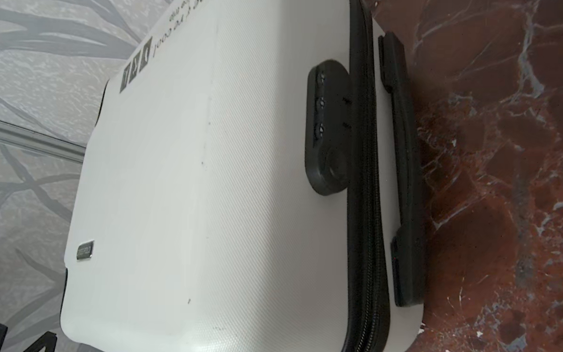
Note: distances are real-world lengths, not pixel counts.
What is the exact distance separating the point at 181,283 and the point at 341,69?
16.2 cm

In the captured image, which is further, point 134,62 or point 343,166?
point 134,62

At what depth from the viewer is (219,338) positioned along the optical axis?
154 millimetres

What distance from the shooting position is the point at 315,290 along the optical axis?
0.18 metres

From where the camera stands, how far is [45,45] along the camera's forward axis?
0.58 metres

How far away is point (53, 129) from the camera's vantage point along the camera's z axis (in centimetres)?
78.0

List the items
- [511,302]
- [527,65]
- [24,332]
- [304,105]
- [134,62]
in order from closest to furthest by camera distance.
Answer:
[304,105], [511,302], [527,65], [134,62], [24,332]

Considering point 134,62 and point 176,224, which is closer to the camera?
point 176,224

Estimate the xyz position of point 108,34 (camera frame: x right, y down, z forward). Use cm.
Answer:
(-27.7, -21.0, 56.6)

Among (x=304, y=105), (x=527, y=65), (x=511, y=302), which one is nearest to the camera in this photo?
(x=304, y=105)

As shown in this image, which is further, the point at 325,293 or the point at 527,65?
the point at 527,65

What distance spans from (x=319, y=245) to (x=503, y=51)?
249 millimetres

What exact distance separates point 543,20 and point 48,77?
0.75m

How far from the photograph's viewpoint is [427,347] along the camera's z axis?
259mm

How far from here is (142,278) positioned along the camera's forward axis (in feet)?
0.71

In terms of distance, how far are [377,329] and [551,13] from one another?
11.13 inches

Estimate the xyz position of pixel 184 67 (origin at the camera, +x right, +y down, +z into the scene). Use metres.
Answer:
(-0.068, -0.071, 0.244)

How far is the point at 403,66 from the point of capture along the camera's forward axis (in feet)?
0.94

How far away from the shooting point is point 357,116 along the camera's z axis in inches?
8.89

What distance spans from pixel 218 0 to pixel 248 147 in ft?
0.34

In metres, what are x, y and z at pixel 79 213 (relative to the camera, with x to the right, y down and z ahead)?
(-0.226, 0.042, 0.376)

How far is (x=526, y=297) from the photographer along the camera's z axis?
21.9 centimetres

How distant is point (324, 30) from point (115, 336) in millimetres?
251
